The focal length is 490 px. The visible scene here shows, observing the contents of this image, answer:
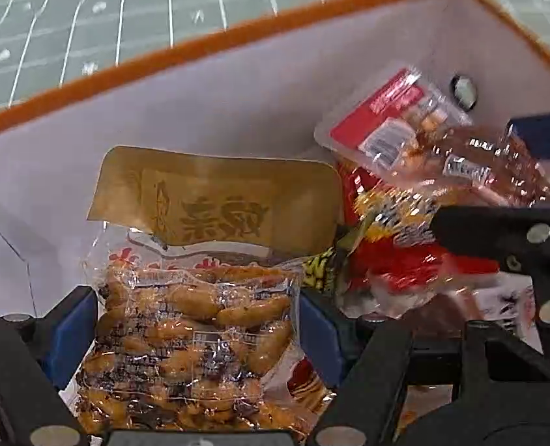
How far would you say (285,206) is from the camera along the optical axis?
0.14m

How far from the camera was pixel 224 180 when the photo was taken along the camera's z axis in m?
0.14

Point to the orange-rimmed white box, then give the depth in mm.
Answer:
(133, 73), 205 mm

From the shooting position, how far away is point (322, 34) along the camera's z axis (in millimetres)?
236

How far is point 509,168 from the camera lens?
0.482ft

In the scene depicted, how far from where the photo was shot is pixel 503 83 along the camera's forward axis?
9.35 inches

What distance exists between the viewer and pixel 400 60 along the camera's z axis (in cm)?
27.6

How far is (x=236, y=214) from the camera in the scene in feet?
0.46

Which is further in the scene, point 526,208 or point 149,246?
point 149,246

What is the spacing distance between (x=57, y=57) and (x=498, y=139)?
367 mm

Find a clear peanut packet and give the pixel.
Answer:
(198, 333)

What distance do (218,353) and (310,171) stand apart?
0.06 m

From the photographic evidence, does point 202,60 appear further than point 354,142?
Yes

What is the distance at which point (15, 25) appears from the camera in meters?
0.41

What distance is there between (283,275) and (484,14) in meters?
0.19

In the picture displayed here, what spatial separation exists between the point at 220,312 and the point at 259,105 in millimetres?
155

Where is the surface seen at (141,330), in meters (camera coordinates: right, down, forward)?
(-0.035, 0.030, 0.126)

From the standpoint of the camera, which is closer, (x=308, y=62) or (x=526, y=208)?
(x=526, y=208)

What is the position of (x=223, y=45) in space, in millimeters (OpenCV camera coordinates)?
(-23, -82, 215)
